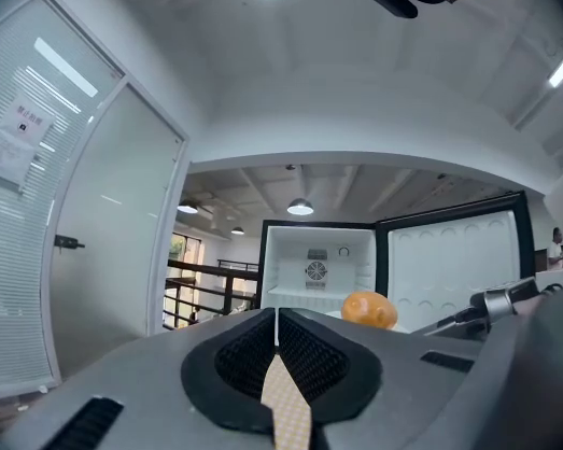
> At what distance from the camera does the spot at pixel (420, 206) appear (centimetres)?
330.5 centimetres from the camera.
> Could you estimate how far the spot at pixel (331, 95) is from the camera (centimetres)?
166.9 centimetres from the camera.
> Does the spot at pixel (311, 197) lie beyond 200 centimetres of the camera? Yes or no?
yes
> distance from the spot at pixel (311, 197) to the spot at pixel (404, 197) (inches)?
Roughly 84.8 inches in a straight line.
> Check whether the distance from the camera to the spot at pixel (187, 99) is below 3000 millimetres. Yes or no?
yes
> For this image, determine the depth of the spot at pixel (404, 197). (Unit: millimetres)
3207 millimetres or so.
